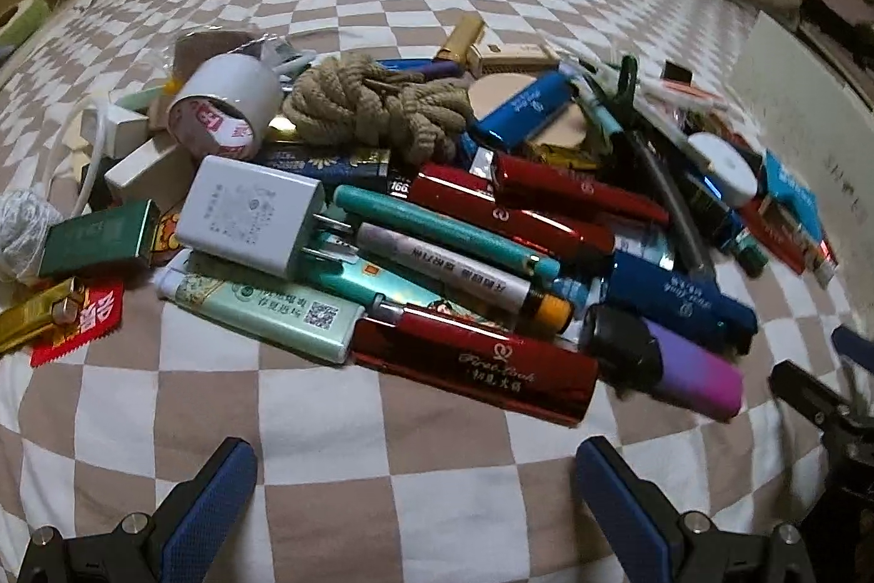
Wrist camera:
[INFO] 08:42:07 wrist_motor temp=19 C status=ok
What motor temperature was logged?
19 C
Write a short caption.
A gripper reaches toward a cluttered pile of lighters, tape, rope and other small items.
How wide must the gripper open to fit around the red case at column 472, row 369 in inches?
0.9 inches.
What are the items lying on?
A checkered cloth
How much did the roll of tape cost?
I can't tell the tape's price from a photo.
